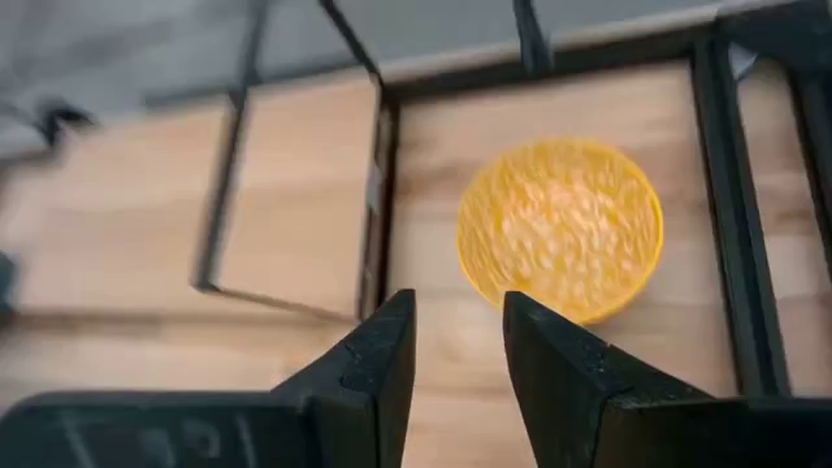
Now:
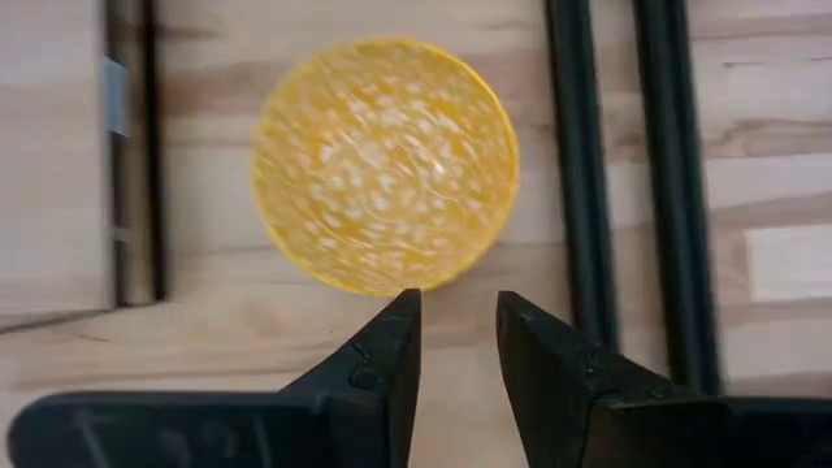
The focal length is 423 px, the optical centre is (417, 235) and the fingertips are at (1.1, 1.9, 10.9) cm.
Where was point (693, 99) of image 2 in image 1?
out of view
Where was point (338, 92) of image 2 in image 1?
[518, 179]
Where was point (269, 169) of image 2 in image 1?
[469, 232]
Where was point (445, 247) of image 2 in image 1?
[600, 299]
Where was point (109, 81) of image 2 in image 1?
[372, 177]
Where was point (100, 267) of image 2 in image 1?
[353, 292]
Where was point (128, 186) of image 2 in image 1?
[372, 245]
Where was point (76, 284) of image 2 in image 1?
[325, 300]
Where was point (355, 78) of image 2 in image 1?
[531, 168]
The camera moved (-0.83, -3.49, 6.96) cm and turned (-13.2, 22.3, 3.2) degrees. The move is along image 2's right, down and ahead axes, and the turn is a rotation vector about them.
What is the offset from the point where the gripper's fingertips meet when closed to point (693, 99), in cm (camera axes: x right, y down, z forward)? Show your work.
Same point in image 1: out of view, so can't triangulate
Depth by eye ~ 23.2 cm
Right of the camera ~ 15.3 cm
Down from the camera ~ -7.6 cm
Offset = (right, down, depth) - fingertips = (15.3, -7.6, 23.2) - (1.1, 1.9, 10.9) = (14.2, -9.5, 12.3) cm
Between the fingers? no
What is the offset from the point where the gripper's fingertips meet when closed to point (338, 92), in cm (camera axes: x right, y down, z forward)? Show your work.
Same point in image 1: (518, 179)
Lens distortion: small
Corrected for the turn = (518, 179) rotated by (13.2, -22.3, -3.2) degrees = (345, 74)
Shift in y = 74 - 92 = -18 px
Pixels from centre = 74 - 235 = -161 px
Depth = (focal length * move down - pixels from centre * move ahead) / shift = (423 * (-3.49) - (-161) * 6.96) / (-18) = (-1476.27 - (-1120.56)) / (-18) = -355.71 / (-18) = 19.8 cm
Right of the camera = (x - centre x) * depth / focal length = (338 - 417) * 19.8 / 423 = -3.7 cm
Down from the camera = (y - centre y) * depth / focal length = (92 - 235) * 19.8 / 423 = -6.7 cm
Offset = (right, down, depth) - fingertips = (-3.7, -6.7, 19.8) - (1.1, 1.9, 10.9) = (-4.8, -8.6, 8.9) cm
Between the fingers? no
